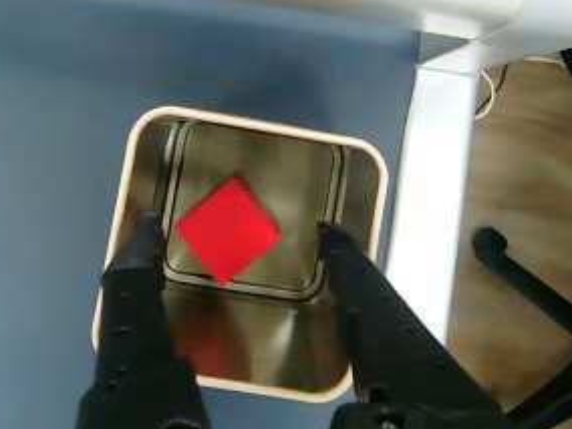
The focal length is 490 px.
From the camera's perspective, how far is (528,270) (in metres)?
1.004

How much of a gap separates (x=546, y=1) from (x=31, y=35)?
21.2 centimetres

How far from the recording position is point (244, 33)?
0.216 m

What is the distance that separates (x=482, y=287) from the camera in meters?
1.020

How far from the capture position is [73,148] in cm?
23.3

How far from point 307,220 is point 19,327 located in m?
0.139

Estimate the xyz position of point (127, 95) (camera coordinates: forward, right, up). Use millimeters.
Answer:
(227, -75, 56)

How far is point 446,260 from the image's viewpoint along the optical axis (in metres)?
0.222

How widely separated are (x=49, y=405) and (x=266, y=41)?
0.189 meters

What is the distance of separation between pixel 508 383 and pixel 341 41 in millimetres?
992

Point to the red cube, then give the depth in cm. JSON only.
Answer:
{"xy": [230, 228], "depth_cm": 19.2}

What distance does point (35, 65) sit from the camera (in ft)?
0.725

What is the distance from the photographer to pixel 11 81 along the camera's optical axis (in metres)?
0.223

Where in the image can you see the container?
(353, 214)

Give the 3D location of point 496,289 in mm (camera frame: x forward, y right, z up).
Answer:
(1020, 410, -138)

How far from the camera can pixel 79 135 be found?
0.231m
